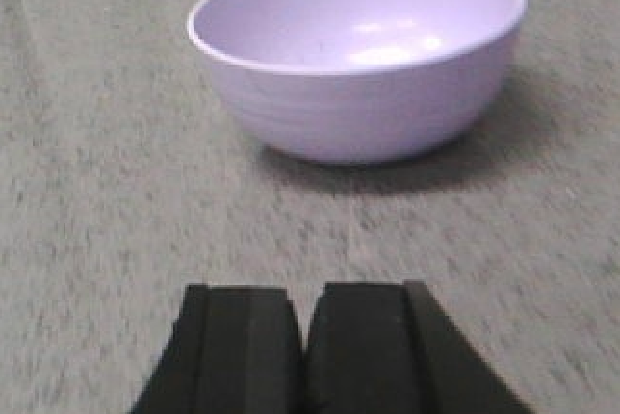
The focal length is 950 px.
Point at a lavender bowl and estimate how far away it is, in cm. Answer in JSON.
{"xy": [384, 91], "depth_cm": 32.5}
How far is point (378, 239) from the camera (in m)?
0.330
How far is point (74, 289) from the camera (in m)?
0.322
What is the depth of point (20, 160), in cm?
41.6
